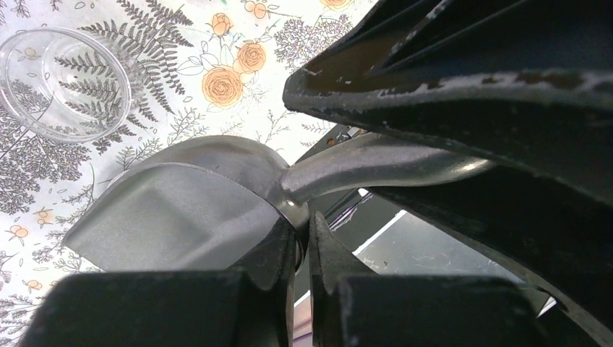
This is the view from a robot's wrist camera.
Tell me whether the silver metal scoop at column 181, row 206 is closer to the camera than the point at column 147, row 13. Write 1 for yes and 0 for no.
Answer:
1
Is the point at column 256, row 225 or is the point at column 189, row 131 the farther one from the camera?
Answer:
Of the point at column 256, row 225 and the point at column 189, row 131, the more remote from the camera is the point at column 189, row 131.
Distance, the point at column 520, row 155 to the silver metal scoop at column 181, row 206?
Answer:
The Euclidean distance from the point at column 520, row 155 to the silver metal scoop at column 181, row 206 measures 13.3 cm.
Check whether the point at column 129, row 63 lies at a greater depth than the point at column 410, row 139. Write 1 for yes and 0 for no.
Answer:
1
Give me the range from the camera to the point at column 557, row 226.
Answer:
Looking through the camera, the point at column 557, row 226 is about 7.6 cm away.
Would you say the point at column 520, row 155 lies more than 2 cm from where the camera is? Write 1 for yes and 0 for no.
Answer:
1
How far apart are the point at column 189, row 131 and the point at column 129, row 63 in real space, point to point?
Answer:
The distance of the point at column 189, row 131 from the point at column 129, row 63 is about 8.0 cm.
